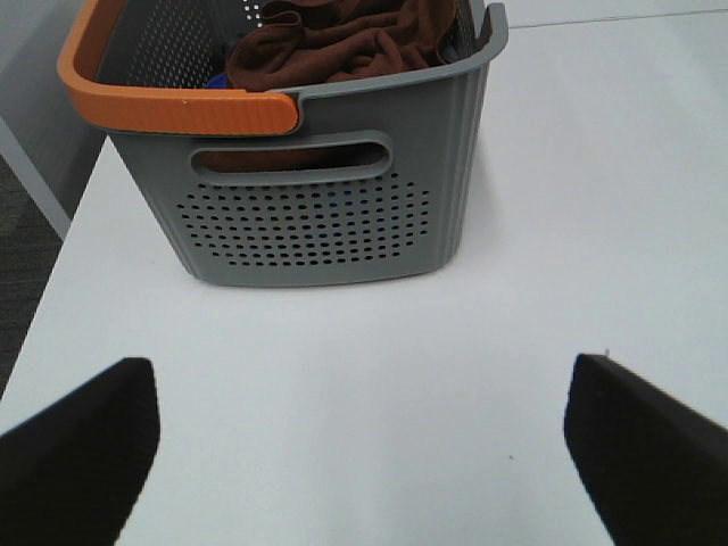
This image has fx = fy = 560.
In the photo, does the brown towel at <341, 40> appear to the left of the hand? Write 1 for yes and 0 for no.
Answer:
1
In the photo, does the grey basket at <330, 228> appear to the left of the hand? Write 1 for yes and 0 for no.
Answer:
1
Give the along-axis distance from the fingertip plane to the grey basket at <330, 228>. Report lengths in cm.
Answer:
approx. 26.7 centimeters
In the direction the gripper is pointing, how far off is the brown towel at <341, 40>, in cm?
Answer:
approx. 42.3 centimeters
